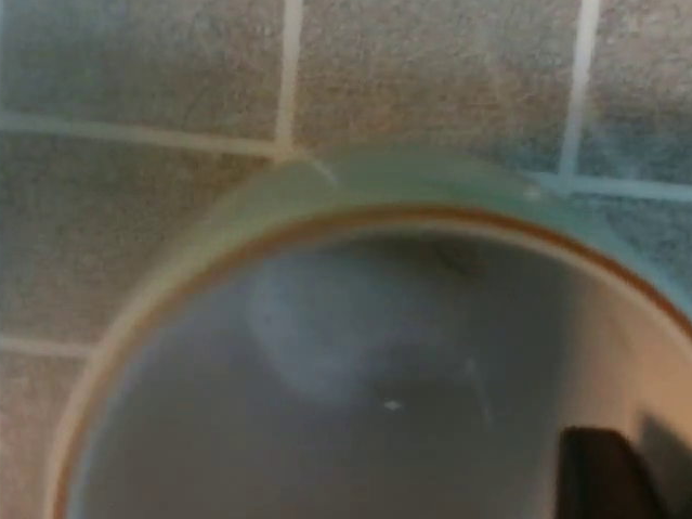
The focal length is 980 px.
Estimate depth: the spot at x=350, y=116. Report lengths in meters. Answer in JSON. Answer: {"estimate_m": 0.16}
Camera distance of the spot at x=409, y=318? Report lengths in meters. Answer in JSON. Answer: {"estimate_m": 0.17}
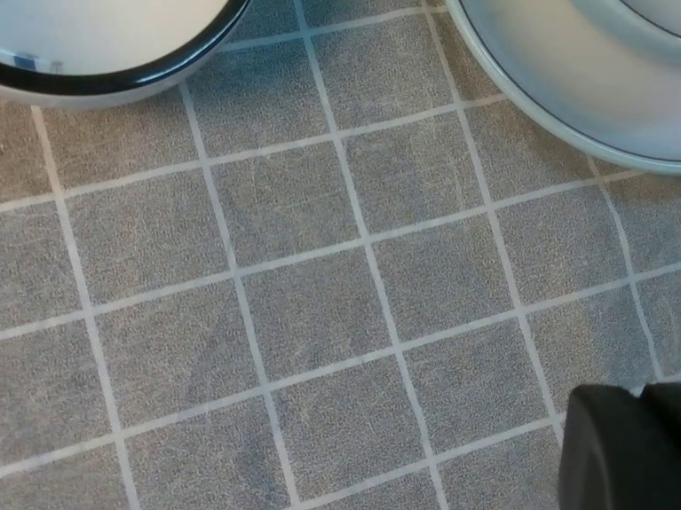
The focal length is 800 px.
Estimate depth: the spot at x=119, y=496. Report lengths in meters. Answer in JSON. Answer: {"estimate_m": 0.25}
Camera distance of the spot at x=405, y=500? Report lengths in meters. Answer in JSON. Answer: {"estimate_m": 0.27}
